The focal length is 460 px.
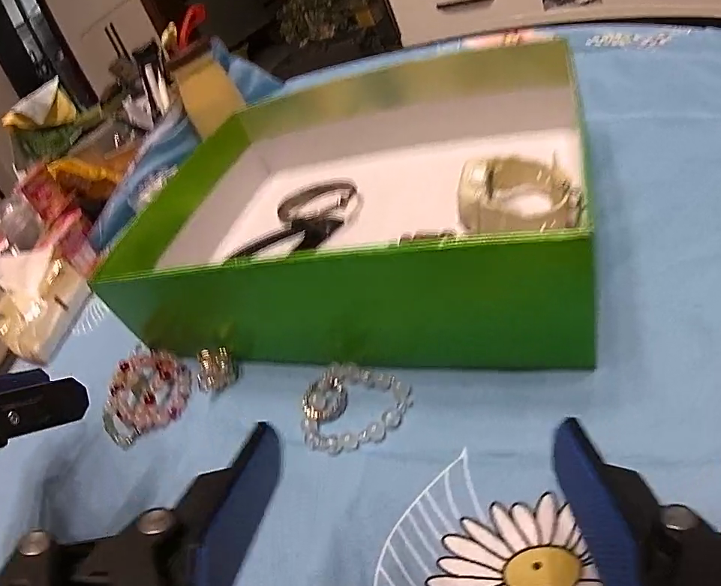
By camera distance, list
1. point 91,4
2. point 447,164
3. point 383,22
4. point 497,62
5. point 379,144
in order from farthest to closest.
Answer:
point 91,4, point 383,22, point 379,144, point 447,164, point 497,62

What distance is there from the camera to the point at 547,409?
16.9 cm

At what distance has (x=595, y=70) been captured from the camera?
0.355 metres

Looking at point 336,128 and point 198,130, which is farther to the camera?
point 198,130

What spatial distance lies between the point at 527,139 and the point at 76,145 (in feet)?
2.214

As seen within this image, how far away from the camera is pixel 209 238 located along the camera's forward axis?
34.7 cm

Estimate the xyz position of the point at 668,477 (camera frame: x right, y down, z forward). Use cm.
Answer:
(10.8, 6.6, 12.8)

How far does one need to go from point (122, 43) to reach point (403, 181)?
115.16 inches

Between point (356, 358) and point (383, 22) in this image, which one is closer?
point (356, 358)

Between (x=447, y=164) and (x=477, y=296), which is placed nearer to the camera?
(x=477, y=296)

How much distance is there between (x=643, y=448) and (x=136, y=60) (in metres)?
0.720

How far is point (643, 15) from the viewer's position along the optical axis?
130.4 cm

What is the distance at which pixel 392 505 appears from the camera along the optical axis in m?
0.167

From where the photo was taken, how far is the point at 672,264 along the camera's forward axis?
18.7 centimetres

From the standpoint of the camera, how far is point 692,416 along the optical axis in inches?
5.42

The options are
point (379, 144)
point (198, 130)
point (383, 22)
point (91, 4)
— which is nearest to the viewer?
point (379, 144)

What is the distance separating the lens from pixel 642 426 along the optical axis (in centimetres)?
14.5

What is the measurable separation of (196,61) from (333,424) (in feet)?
1.479

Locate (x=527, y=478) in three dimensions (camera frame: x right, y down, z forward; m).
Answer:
(0.060, 0.069, 0.153)

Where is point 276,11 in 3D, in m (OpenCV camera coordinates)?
(-0.780, -2.367, 3.351)

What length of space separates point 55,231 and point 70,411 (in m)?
0.355

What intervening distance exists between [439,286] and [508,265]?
0.027 meters

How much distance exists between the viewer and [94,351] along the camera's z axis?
34.0 cm
